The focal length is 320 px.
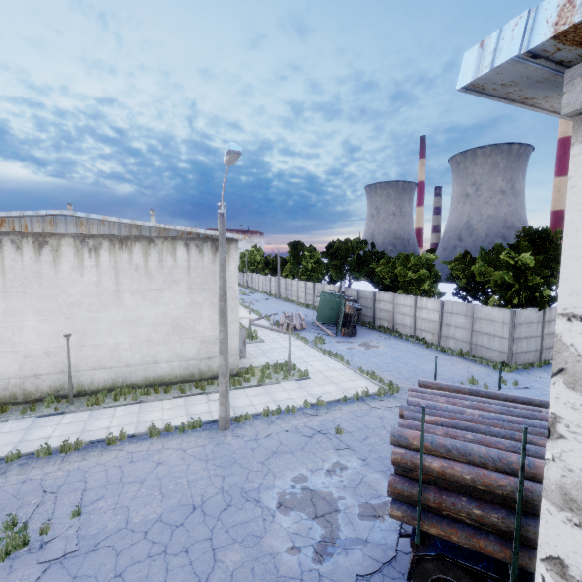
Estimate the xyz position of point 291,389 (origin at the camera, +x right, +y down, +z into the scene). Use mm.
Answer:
(40, 5218, 16699)

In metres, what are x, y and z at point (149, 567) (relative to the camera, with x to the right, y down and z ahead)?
(-3.13, 6.10, 6.89)

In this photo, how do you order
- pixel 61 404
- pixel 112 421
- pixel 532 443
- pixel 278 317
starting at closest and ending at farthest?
pixel 532 443 → pixel 112 421 → pixel 61 404 → pixel 278 317

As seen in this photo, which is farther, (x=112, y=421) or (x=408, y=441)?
(x=112, y=421)

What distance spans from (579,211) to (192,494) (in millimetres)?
10577

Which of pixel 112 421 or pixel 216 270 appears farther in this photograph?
pixel 216 270

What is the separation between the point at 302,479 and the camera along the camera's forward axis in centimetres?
981

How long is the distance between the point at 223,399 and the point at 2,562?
271 inches

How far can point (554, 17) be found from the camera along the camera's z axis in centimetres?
184

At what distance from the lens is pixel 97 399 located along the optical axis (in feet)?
47.6

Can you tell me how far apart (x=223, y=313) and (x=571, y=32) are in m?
11.4

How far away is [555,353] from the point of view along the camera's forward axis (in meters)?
2.45

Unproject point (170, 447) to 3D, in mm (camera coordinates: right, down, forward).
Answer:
(-4362, 5677, 11341)

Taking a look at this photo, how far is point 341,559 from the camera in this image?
7182mm

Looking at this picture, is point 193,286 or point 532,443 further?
point 193,286

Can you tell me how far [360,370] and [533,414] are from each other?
1287 centimetres

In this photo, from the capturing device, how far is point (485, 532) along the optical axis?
17.8 ft

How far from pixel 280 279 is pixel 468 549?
54.6m

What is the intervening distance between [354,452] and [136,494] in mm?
7062

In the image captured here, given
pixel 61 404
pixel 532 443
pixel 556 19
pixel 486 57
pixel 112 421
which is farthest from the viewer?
pixel 61 404

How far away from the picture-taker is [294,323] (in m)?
31.4

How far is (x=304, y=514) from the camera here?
8.44m

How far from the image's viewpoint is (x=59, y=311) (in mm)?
14796
